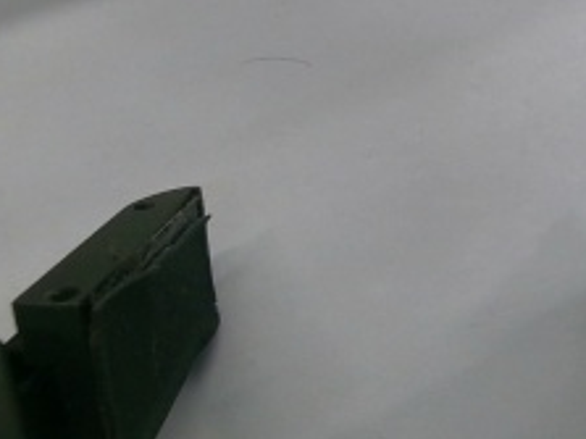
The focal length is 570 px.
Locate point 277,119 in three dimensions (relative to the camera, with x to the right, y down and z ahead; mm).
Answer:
(-3, -21, 124)

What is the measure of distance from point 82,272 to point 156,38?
8.5 cm

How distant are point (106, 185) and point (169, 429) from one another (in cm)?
5.1

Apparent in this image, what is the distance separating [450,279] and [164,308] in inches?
2.03

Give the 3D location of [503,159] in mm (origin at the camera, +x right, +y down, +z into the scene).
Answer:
(43, -13, 112)

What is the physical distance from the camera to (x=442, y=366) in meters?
0.095

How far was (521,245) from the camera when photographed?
0.103 m

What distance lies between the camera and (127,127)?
5.06 inches

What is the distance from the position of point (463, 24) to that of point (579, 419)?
0.295 feet

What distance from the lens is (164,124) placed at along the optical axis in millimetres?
128

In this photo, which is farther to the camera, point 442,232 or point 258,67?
point 258,67

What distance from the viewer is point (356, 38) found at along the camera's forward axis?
0.132 metres

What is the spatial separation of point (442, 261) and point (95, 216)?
0.068 m

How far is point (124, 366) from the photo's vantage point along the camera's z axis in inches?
2.67

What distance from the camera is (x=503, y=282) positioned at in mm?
100

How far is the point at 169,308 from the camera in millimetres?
78

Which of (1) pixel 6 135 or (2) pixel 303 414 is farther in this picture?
(1) pixel 6 135

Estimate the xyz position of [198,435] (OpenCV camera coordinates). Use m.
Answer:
(-0.015, 0.035, 0.097)

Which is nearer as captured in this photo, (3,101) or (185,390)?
(185,390)

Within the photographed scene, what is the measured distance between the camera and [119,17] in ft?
0.471

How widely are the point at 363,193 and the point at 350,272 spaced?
0.055ft
